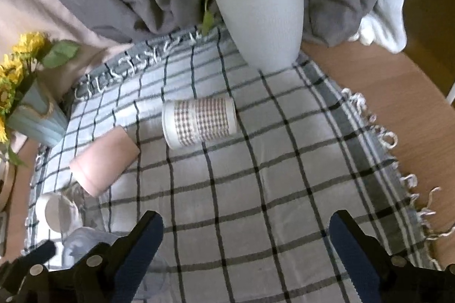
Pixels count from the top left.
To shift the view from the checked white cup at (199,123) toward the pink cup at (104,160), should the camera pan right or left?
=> left
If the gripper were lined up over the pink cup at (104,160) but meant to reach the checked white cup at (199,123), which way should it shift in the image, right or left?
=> right
